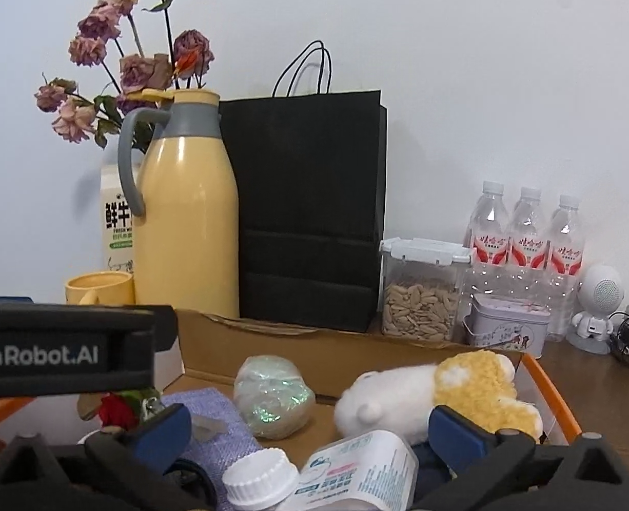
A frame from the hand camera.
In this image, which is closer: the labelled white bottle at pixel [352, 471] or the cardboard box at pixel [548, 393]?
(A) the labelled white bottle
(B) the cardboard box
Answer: A
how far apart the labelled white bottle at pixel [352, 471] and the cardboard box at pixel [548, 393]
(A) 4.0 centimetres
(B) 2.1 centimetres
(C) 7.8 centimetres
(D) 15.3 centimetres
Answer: D
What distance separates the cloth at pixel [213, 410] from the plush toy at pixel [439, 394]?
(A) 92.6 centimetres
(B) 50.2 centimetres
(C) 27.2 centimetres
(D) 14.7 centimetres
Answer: D
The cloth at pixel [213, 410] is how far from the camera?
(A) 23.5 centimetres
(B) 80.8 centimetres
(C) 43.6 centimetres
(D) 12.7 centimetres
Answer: A
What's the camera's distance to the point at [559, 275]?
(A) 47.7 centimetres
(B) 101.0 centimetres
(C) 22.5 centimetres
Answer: A
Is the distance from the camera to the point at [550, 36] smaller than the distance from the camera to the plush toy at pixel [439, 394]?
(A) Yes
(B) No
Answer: B
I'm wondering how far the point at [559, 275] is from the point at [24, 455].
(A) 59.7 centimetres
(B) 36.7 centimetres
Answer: A
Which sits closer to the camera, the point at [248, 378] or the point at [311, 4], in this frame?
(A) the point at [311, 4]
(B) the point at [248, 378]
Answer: B
